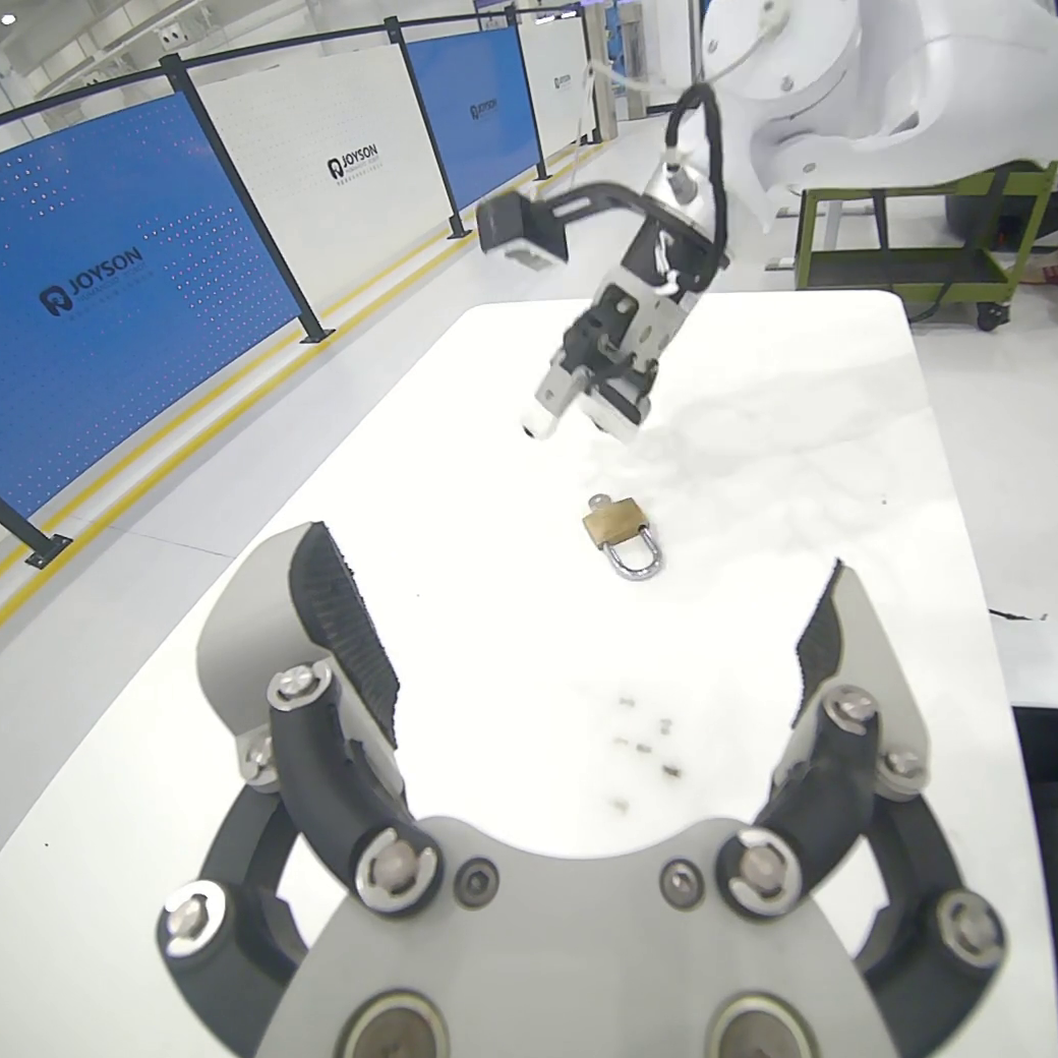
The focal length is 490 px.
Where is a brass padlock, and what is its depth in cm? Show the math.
Location: (611, 524)
Edges: (603, 552), (646, 518)
Span in the image = sqrt((646 - 603)^2 + (552 - 518)^2) = 55 px
Physical span: about 4.2 cm
Distance = focal length * physical span / span in the image = 490 * 4.2 / 55 = 37.4 cm
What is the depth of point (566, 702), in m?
0.29
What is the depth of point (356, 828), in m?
0.06
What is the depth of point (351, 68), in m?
2.11
